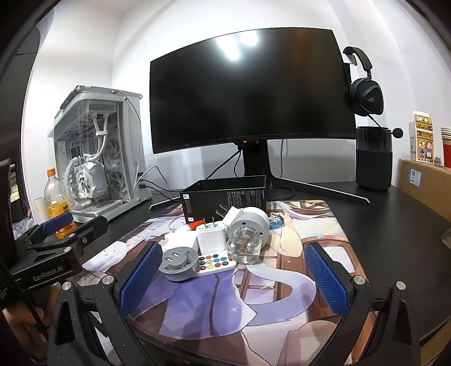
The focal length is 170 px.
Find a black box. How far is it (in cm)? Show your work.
Location: (201, 200)
Opposite edges: (181, 202), (267, 196)
Apparent span = sqrt((267 - 181)^2 + (202 - 196)^2) = 86 px
True span ≈ 17.1 cm
Distance from the camera = focal length * true span / apparent span = 170 * 17.1 / 86 = 33.8 cm
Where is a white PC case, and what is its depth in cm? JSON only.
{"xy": [115, 153], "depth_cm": 48.7}
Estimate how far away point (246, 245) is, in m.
0.217
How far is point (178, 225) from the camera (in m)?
0.364
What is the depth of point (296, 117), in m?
0.380
